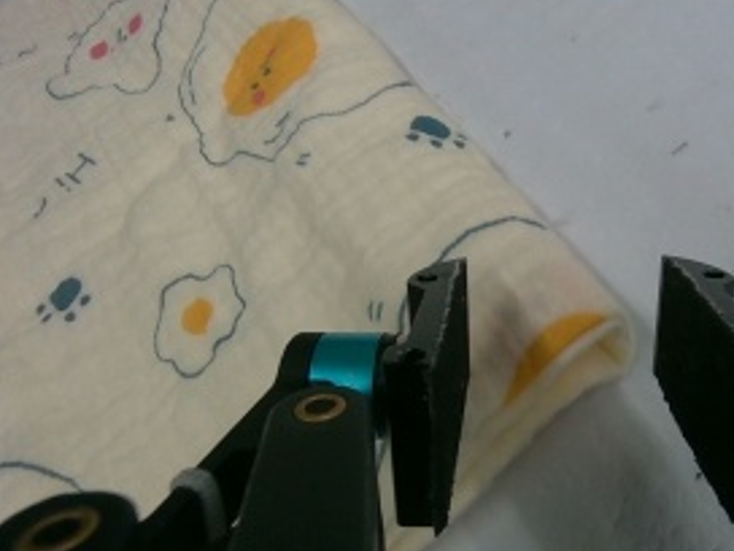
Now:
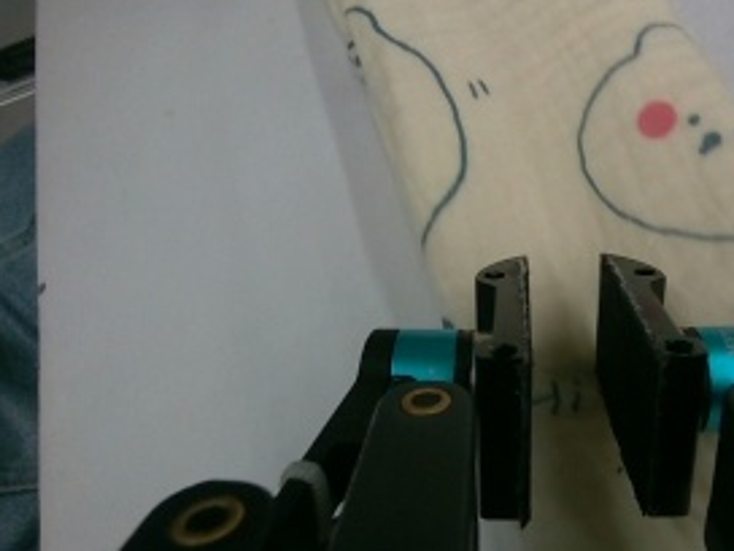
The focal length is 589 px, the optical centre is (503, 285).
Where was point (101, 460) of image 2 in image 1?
out of view
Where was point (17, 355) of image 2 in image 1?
out of view
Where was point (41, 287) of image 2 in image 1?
out of view
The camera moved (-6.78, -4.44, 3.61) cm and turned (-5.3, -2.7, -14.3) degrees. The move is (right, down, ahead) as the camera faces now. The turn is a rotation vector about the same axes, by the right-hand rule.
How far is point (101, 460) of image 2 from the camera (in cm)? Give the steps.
In image 1: out of view, so can't triangulate
Depth ≈ 13.4 cm
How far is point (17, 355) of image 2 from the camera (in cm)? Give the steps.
In image 1: out of view, so can't triangulate
Depth ≈ 25.5 cm
